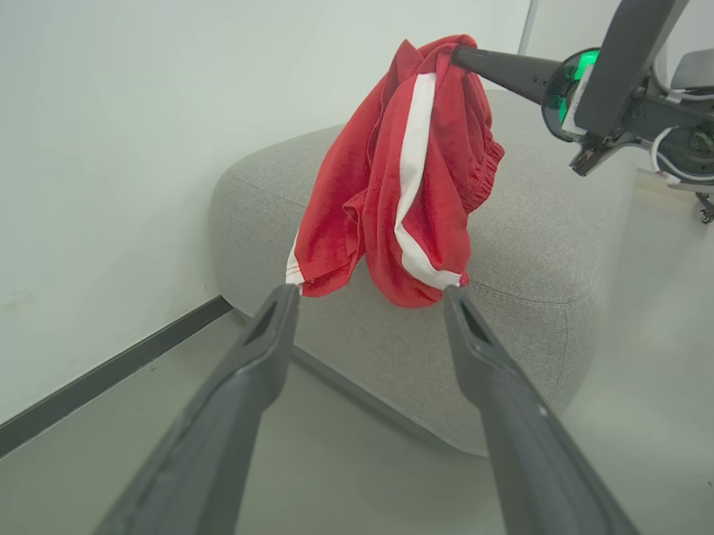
Of the seat seen at <543, 244> and pixel <92, 366>, the lower depth value goes to the seat seen at <543, 244>.
The image puts the clothing seen at <403, 186> at a depth of 10.4 inches.
In this image, the depth of pixel <268, 448> is roughly 21.1 inches.
Straight-line distance, the clothing seen at <403, 186> to the seat seen at <543, 244>: 8.9 inches.
